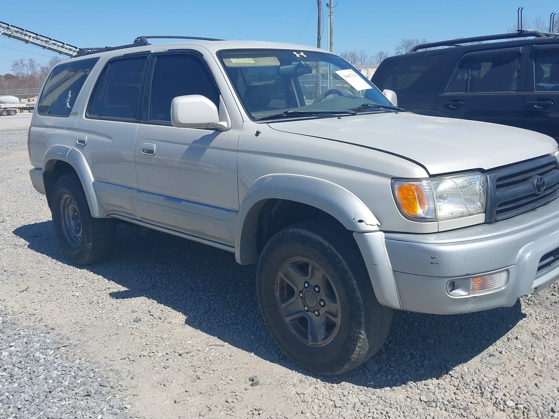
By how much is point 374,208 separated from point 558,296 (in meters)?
2.11

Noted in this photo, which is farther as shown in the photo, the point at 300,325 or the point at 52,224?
the point at 52,224

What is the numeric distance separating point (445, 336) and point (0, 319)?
332cm

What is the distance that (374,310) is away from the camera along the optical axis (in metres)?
2.95

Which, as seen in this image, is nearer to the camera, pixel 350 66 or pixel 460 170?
pixel 460 170

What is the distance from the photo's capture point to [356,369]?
131 inches

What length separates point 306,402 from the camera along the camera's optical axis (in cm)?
303

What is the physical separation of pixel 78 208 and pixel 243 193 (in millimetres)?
2388

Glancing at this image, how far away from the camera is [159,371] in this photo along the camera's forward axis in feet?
11.3

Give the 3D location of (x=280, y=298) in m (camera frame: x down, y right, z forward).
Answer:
(0.55, 0.01, 3.44)

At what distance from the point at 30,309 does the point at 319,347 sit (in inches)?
102

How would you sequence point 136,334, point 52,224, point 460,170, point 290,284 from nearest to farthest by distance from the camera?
point 460,170
point 290,284
point 136,334
point 52,224

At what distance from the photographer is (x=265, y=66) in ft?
13.5

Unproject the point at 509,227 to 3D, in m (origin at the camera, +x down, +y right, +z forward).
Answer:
(0.09, 1.20, 2.83)

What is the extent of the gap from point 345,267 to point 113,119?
9.24 ft

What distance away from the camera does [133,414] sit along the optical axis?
301cm

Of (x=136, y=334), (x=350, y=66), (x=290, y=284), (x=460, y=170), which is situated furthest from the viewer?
(x=350, y=66)

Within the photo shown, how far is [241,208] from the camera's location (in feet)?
11.6

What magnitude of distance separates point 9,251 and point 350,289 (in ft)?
15.5

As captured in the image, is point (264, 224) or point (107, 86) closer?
point (264, 224)

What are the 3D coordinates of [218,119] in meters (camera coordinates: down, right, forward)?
(-0.60, -0.41, 3.70)

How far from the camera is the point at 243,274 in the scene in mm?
5028

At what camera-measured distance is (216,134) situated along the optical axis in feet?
12.5
